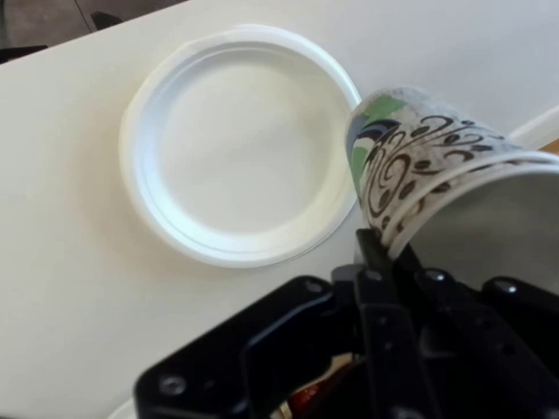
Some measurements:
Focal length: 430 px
Of the spot at pixel column 470, row 43 and the spot at pixel column 147, row 110, which one is farther from the camera? Reply in plain English.
Between the spot at pixel column 147, row 110 and the spot at pixel column 470, row 43, the one lying at greater depth is the spot at pixel column 470, row 43.
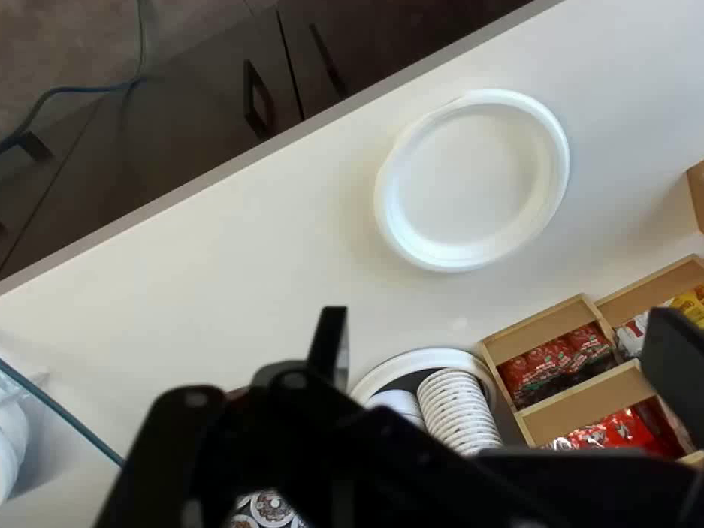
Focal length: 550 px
Of the spot at pixel column 107, row 441 and the spot at pixel column 124, row 25, which one is farther from the camera? Reply in plain English.
Between the spot at pixel column 124, row 25 and the spot at pixel column 107, row 441, the one lying at greater depth is the spot at pixel column 124, row 25.
